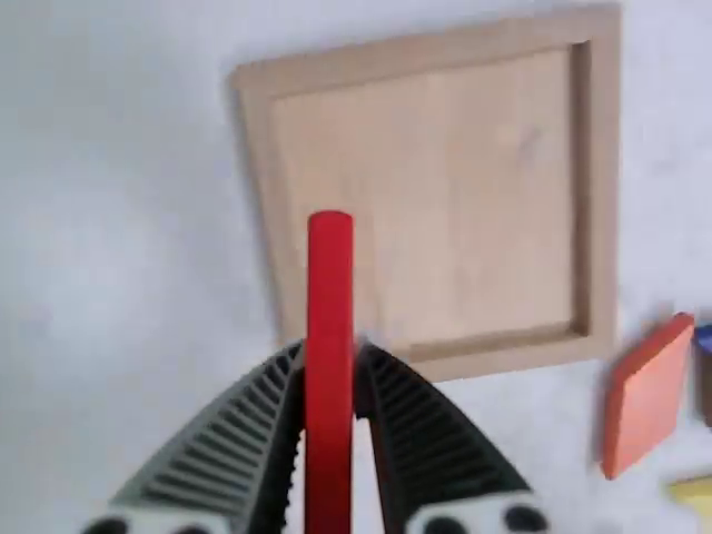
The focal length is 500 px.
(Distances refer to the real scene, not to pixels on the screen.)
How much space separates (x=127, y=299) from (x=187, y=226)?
0.038m

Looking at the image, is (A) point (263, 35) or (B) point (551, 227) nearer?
(A) point (263, 35)

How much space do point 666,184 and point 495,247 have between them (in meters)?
0.064

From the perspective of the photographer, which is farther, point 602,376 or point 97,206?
point 602,376

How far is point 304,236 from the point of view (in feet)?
0.594

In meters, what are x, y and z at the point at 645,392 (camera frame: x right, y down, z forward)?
(0.119, 0.051, 0.207)

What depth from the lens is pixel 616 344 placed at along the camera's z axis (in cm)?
20.3

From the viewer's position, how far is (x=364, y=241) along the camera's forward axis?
182mm

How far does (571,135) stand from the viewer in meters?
0.172

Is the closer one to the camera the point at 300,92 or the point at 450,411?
the point at 450,411

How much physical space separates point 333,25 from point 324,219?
0.273ft

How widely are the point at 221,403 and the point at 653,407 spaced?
0.191 meters

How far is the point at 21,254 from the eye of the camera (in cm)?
18.3

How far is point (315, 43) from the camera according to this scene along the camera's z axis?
0.159m

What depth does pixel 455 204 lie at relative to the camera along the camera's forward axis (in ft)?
0.583

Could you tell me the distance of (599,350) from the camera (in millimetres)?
204

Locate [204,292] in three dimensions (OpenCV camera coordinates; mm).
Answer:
(-56, 9, 188)

